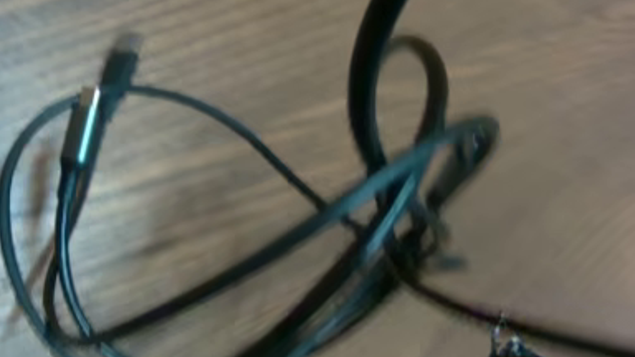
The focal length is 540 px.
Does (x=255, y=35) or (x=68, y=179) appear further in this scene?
(x=255, y=35)

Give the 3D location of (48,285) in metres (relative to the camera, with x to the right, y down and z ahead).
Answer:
(-0.118, 0.047, 0.221)

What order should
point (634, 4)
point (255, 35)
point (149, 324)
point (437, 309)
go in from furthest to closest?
point (634, 4), point (437, 309), point (255, 35), point (149, 324)

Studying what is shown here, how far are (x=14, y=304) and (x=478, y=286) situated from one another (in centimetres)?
30.2

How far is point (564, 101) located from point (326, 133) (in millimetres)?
279

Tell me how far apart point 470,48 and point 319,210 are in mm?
207

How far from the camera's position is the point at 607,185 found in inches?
20.77

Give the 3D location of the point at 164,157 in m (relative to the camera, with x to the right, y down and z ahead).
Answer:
(-0.078, -0.011, 0.266)

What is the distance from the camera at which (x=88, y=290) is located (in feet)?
0.759

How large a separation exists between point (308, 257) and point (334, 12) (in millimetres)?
163

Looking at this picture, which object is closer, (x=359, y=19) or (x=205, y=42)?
(x=205, y=42)

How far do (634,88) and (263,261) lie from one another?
48.3cm

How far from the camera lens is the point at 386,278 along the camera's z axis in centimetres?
34.3

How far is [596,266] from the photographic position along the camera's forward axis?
49.0 centimetres

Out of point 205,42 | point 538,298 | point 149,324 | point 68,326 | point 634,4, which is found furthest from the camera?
point 634,4

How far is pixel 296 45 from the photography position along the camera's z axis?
33.4cm

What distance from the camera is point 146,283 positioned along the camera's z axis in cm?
24.8

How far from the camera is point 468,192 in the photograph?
40.8 centimetres

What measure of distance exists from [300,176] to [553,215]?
25.1 centimetres

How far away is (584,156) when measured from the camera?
0.513 meters

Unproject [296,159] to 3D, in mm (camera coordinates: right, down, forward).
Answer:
(-13, -11, 318)

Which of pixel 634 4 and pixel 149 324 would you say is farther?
pixel 634 4

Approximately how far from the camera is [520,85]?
47.4 cm
